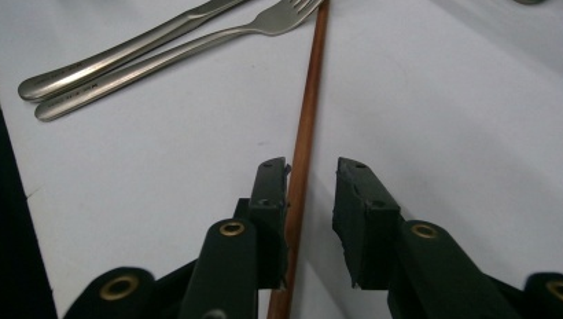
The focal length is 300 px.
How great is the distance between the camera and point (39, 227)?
0.445 ft

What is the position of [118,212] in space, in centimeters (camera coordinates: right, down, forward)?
(-7.3, 2.4, 13.4)

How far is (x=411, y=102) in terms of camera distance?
13.7 centimetres

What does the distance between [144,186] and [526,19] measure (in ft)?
0.668

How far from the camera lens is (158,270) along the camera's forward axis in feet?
0.391

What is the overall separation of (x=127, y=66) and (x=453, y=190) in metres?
0.179

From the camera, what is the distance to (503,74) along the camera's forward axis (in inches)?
5.40

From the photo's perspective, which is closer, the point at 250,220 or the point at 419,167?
the point at 250,220

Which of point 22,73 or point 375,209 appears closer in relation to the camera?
point 375,209

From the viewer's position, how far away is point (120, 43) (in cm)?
18.5

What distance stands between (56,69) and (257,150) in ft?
0.441

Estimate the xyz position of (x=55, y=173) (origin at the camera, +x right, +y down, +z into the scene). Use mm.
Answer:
(-113, 7, 148)

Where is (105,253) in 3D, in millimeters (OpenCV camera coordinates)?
(-75, 40, 126)

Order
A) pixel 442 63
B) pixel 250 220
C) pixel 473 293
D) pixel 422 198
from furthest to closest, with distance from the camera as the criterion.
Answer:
pixel 442 63 > pixel 422 198 > pixel 250 220 > pixel 473 293

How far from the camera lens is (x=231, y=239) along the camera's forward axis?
0.064 meters

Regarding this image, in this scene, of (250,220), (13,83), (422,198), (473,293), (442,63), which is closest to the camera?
(473,293)

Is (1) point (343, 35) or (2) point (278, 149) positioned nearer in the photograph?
(2) point (278, 149)

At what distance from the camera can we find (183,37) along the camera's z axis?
17.6cm

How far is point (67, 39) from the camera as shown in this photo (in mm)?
194

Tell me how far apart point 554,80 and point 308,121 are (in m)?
0.111

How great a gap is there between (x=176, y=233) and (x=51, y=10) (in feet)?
0.657

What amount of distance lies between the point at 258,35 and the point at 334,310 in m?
0.144

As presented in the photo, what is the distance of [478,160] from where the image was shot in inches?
4.77
